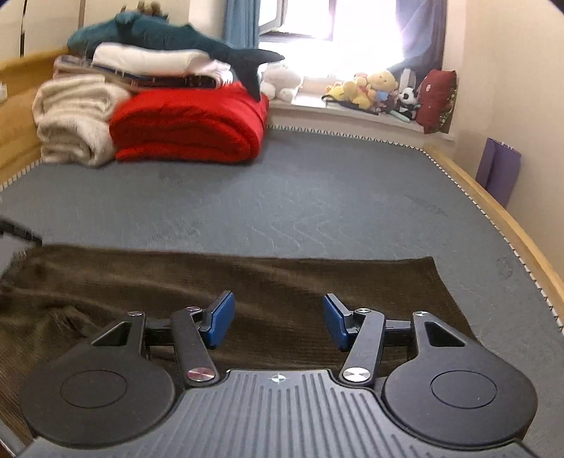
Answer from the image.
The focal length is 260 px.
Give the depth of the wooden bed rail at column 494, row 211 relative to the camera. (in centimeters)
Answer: 67.2 cm
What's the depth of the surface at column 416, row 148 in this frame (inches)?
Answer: 48.8 in
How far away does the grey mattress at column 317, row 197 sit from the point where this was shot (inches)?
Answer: 27.6 in
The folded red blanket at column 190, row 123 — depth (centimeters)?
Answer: 76.8 cm
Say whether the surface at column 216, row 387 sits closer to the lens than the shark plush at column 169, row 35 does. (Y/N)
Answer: Y
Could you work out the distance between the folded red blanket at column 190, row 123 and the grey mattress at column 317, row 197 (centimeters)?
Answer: 47.1 cm
